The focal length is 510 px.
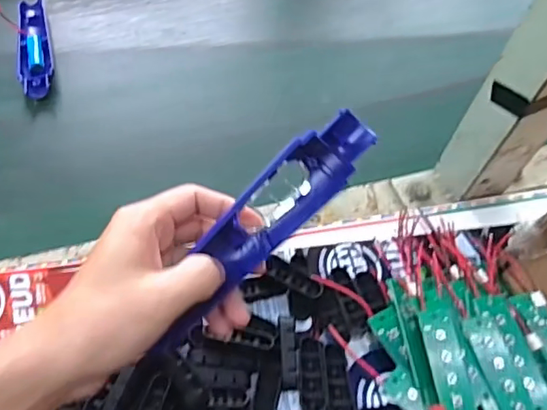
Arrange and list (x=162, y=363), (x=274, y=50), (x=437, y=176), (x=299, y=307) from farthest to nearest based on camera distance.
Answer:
1. (x=274, y=50)
2. (x=437, y=176)
3. (x=299, y=307)
4. (x=162, y=363)

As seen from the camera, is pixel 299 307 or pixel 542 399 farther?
pixel 299 307

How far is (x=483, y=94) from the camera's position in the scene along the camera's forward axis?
0.404 m

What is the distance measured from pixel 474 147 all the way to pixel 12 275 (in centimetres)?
37.2

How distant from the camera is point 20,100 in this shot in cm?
49.7

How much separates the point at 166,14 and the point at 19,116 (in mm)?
221

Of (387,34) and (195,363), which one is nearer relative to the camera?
(195,363)

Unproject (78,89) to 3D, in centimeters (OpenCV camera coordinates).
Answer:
(-20.8, -12.2, 50.9)

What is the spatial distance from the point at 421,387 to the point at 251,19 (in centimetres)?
43.2

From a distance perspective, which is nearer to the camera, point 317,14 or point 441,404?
point 441,404

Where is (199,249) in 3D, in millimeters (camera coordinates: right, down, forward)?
(-43, 24, 292)

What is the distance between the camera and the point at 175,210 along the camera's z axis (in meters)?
0.294

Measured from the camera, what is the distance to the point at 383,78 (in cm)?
55.1

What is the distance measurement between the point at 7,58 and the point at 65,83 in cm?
8.5

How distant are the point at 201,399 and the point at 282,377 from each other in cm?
5.9

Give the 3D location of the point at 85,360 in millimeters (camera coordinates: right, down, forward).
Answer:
(-91, 74, 248)

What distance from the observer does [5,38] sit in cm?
53.3

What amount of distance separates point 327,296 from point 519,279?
0.430 feet

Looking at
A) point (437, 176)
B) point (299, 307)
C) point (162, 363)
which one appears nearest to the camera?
point (162, 363)

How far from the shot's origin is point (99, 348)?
249 millimetres

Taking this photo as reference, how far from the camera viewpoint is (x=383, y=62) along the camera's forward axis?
564mm

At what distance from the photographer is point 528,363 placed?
37.3cm

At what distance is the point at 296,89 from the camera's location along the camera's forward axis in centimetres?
54.8
